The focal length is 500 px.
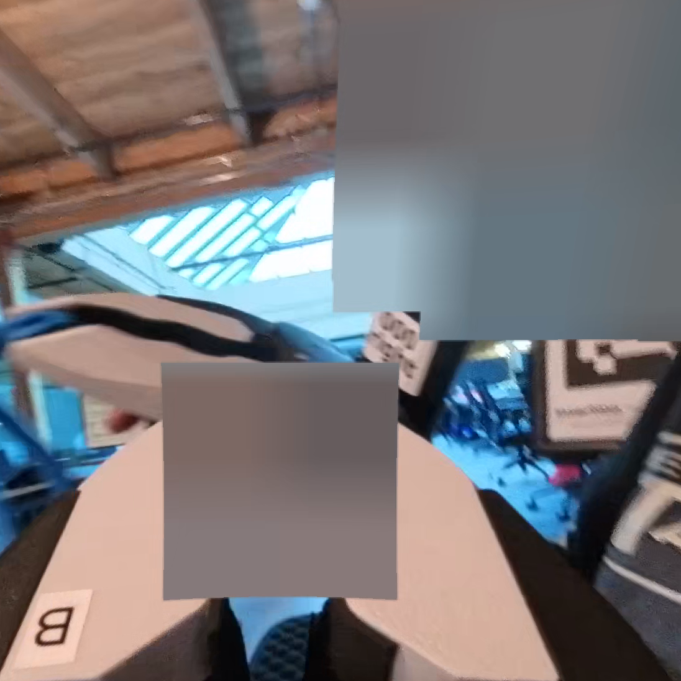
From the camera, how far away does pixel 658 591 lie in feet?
0.657

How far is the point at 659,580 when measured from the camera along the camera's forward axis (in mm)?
204

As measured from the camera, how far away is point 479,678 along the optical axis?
2.27 inches

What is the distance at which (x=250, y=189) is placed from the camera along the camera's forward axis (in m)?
4.571

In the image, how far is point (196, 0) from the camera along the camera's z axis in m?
3.000

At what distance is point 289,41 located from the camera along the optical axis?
12.640ft

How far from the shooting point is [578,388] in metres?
0.692

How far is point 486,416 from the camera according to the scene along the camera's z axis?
5033 millimetres

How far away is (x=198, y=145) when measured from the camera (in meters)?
4.597
